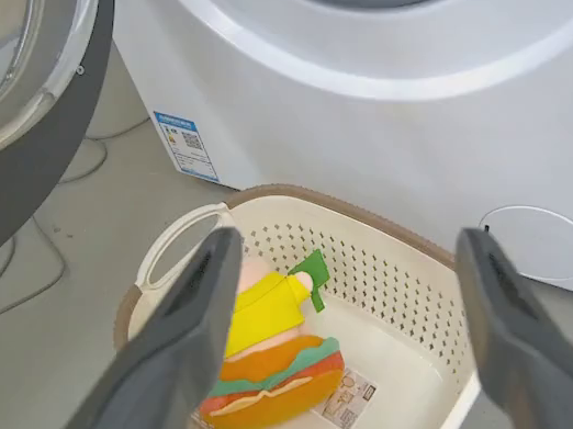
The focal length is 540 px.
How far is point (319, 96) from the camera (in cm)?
52.9
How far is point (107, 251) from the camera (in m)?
0.732
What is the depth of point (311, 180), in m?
0.633
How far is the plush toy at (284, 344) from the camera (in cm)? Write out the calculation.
Actual size ~ 17.1 cm
Opposite edges: (260, 428), (311, 255)
Size in pixels = sqrt((311 - 260)**2 + (428 - 255)**2) = 180 px
Depth = focal length * actual size / size in pixels = 540 * 17.1 / 180 = 51.3 cm
